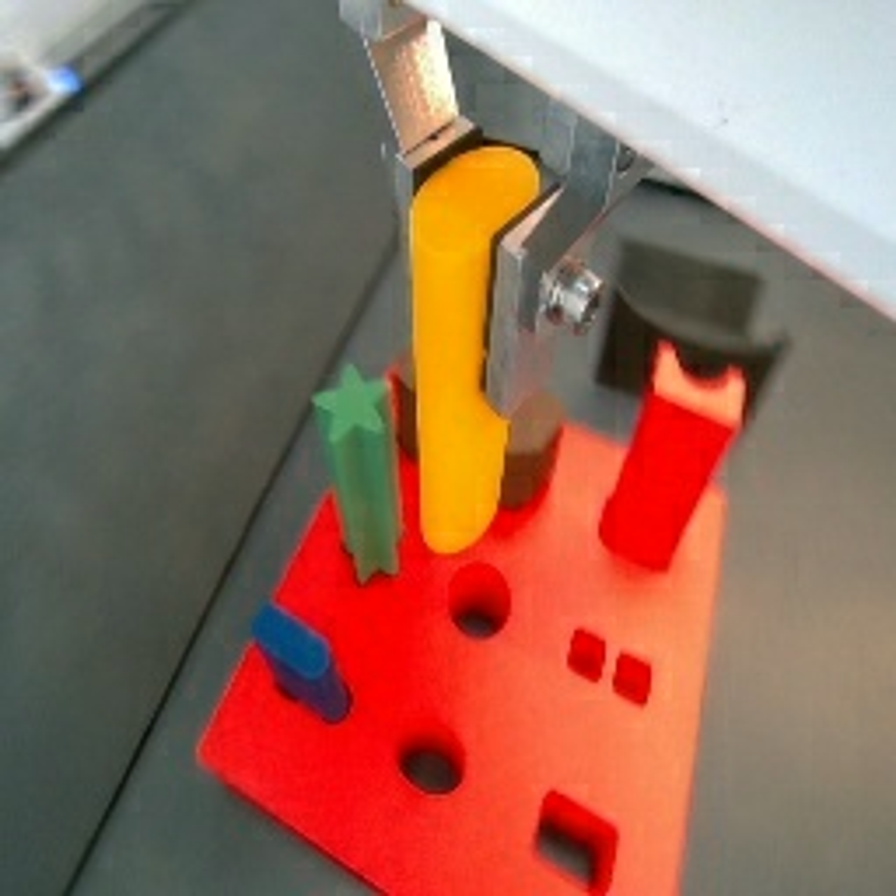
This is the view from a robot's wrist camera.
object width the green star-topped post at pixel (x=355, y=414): 3 centimeters
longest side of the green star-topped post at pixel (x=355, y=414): 10 centimeters
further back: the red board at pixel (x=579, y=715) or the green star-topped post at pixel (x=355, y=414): The red board
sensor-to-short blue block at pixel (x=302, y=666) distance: 24 centimeters
